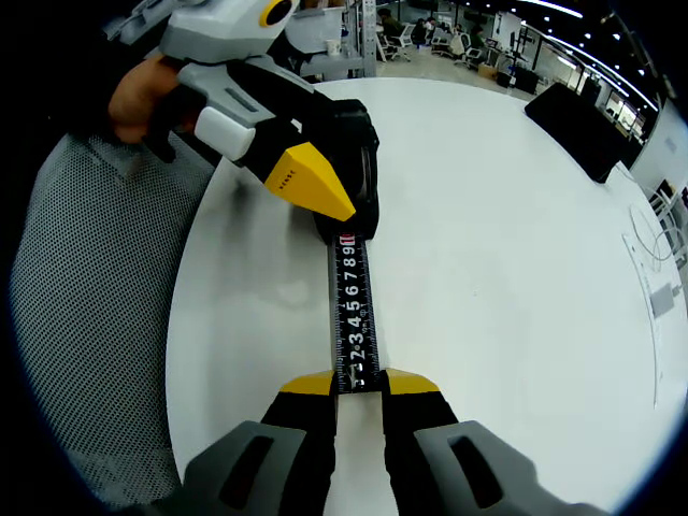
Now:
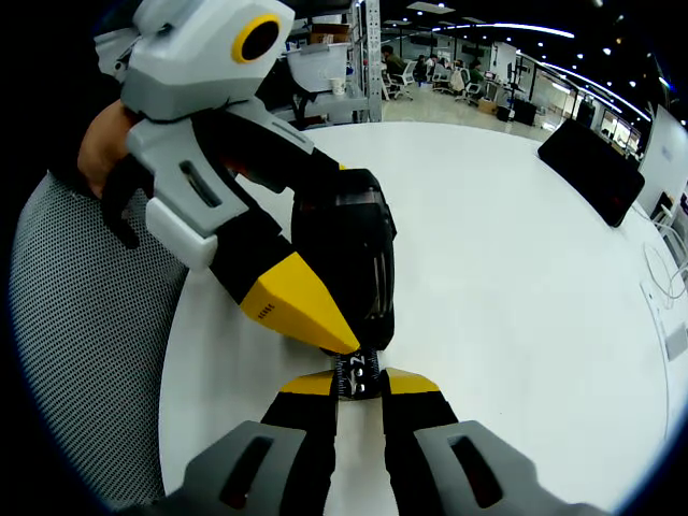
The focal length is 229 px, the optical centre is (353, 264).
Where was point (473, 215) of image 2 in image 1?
[455, 151]
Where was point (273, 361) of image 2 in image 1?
[281, 259]
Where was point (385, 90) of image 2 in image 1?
[381, 52]
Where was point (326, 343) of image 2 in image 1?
[329, 208]
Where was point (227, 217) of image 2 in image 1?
[262, 118]
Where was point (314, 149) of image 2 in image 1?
[315, 91]
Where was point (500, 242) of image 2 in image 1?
[479, 173]
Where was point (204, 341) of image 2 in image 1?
[218, 254]
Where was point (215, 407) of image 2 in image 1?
[226, 309]
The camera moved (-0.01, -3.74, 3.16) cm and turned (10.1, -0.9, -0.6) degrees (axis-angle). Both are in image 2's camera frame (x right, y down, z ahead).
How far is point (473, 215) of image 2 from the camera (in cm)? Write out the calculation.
Match in image 1: (455, 151)
Lens distortion: too large to triangulate
Depth by eye ≈ 20.2 cm
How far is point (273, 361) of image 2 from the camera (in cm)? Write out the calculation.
Match in image 1: (281, 259)
Lens distortion: too large to triangulate
Depth by eye ≈ 13.0 cm
